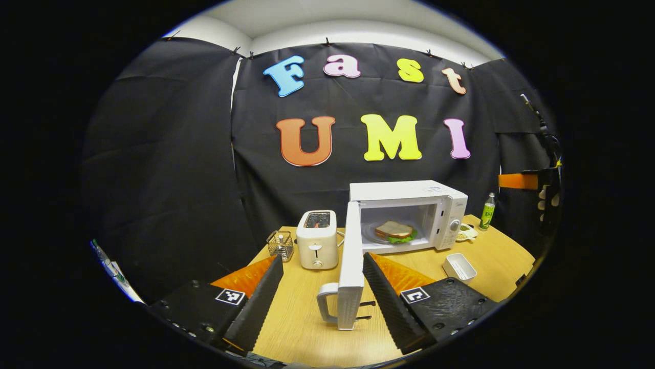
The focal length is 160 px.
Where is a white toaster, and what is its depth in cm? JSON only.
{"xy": [317, 226], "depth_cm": 49.9}
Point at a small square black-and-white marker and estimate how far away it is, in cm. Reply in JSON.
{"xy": [231, 296], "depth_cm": 6.1}
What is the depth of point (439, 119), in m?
0.759
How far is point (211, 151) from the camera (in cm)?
65.1
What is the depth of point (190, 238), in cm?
53.6
